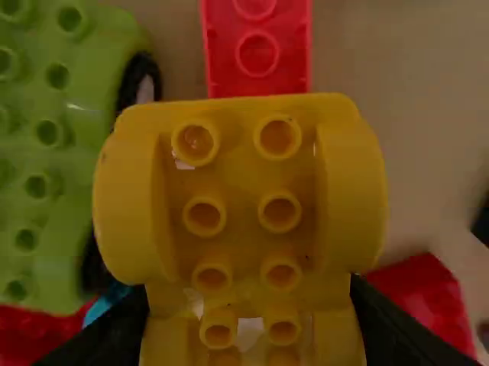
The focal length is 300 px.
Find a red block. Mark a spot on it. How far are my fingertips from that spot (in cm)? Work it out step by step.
Where the fingertips would meet: at (252, 294), depth ≈ 9.5 cm
Red block: at (257, 40), depth ≈ 8.6 cm
Ahead = object depth - fingertip depth = 8.6 - 9.5 = -0.9 cm
Right of the fingertips ≈ 0.1 cm
Down from the fingertips ≈ -7.7 cm
Straight-line distance = √(ahead² + right² + down²) = √((-0.9)² + 0.1² + (-7.7)²) = 7.8 cm
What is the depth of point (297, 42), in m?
0.087
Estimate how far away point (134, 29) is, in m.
0.086
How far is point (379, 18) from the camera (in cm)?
9.8
